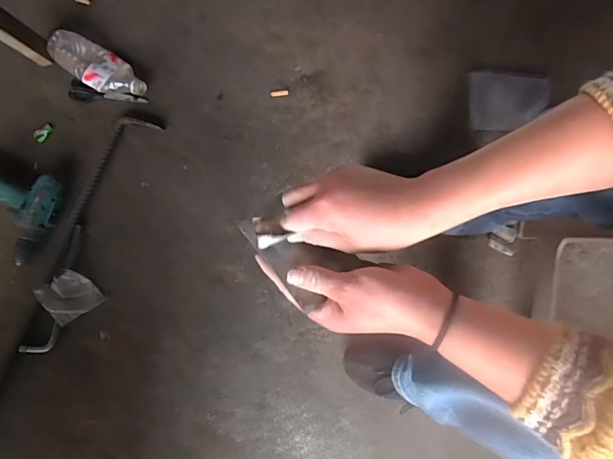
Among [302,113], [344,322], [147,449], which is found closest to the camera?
[344,322]

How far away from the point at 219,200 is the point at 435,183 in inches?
22.61

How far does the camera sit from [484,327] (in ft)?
1.016

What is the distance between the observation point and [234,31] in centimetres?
89.3

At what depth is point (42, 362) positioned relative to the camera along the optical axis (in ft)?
2.586

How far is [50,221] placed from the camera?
2.665ft

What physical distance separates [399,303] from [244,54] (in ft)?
2.426

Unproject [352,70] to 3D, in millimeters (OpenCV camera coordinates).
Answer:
(96, -335, 889)

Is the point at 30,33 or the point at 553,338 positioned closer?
the point at 553,338

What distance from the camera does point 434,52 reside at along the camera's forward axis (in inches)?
35.02

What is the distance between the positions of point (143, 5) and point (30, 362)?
758mm

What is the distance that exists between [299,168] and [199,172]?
0.667 feet

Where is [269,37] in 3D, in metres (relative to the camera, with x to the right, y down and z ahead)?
(-0.078, -0.407, 0.894)

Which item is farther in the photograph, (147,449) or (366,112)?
(366,112)

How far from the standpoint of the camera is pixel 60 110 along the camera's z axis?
856mm

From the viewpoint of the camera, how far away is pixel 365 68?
0.887 metres

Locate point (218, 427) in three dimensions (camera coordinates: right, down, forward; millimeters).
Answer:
(-161, 363, 770)

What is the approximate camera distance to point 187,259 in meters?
0.814

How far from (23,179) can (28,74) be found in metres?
0.217

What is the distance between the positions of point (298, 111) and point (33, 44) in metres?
0.530

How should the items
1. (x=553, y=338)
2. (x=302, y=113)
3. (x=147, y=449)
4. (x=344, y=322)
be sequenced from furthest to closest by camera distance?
(x=302, y=113) > (x=147, y=449) > (x=344, y=322) > (x=553, y=338)

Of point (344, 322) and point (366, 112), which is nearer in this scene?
point (344, 322)

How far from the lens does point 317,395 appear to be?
2.563 ft
